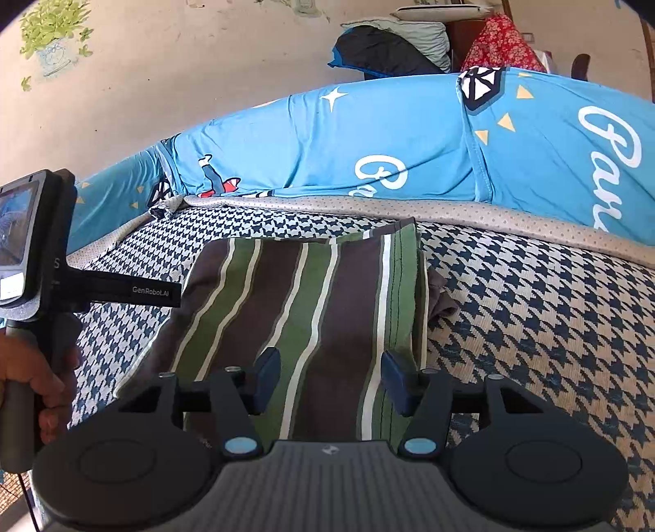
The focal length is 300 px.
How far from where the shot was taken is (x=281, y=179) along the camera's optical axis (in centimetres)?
48.0

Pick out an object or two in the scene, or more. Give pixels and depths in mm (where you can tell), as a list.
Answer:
- folded garment (311, 295): 239 mm
- bright blue printed sheet (409, 135): 333 mm
- grey dotted hem (450, 209): 312 mm
- houndstooth cover (532, 311): 192 mm
- red floral cloth (500, 45)

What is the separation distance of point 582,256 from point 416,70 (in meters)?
1.22

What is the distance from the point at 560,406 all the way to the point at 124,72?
1414mm

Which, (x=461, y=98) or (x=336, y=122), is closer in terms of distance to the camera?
(x=461, y=98)

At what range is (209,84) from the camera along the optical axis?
100.3 cm

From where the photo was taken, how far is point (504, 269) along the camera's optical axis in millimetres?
234

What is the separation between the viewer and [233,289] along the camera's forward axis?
0.876 ft

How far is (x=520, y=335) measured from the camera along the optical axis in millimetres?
180

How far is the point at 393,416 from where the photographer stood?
14.2cm

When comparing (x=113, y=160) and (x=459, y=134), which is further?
(x=113, y=160)

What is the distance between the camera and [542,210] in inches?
10.54

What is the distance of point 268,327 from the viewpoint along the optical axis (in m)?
0.23

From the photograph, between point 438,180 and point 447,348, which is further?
point 438,180

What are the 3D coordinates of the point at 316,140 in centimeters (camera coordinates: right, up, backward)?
(-2.0, 21.2, -41.4)

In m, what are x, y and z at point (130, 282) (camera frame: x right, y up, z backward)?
(-0.136, 0.001, -0.176)

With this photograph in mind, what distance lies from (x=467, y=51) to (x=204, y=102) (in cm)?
112.2

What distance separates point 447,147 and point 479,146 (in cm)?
3.9
